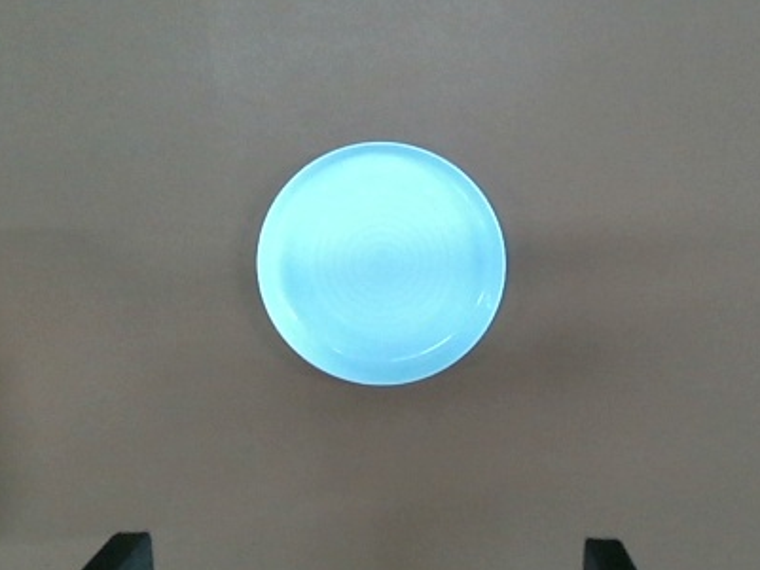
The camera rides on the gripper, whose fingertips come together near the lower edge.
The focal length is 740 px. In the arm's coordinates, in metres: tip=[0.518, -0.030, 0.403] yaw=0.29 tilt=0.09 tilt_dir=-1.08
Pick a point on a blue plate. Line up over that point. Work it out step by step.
Blue plate: at (381, 266)
Spot straight below the gripper: (394, 261)
Offset right in the picture ≈ -0.010 m
Offset up in the picture ≈ -0.003 m
Picture right, in the arm's axes = (cos(yaw), sin(yaw)) = (cos(0.29), sin(0.29)) = (0.958, 0.286)
Picture up, in the arm's axes = (-sin(yaw), cos(yaw)) = (-0.286, 0.958)
Move = offset right × picture right + offset up × picture up = -0.010 × (0.958, 0.286) + (-0.003) × (-0.286, 0.958) = (-0.009, -0.006) m
New position = tip + move = (0.518, -0.030) + (-0.009, -0.006) = (0.509, -0.036) m
Distance to move = √((-0.009)² + (-0.006)²) = 0.011 m
Already lined up (within 0.02 m)? 0.011 < 0.02, so yes
